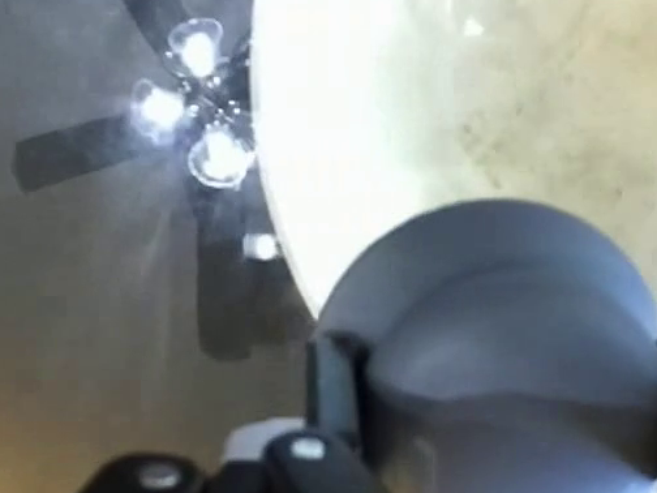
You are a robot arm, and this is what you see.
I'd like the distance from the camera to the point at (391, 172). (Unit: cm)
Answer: About 31.3 cm.
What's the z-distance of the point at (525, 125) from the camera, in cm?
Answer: The camera is 31.5 cm from the point at (525, 125).
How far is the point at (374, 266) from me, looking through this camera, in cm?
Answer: It's roughly 16.4 cm from the lens.
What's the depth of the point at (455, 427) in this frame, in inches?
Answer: The point at (455, 427) sits about 5.7 in away.
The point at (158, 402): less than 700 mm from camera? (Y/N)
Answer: Y
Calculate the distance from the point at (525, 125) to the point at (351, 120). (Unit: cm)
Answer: It comes to 6.3 cm.
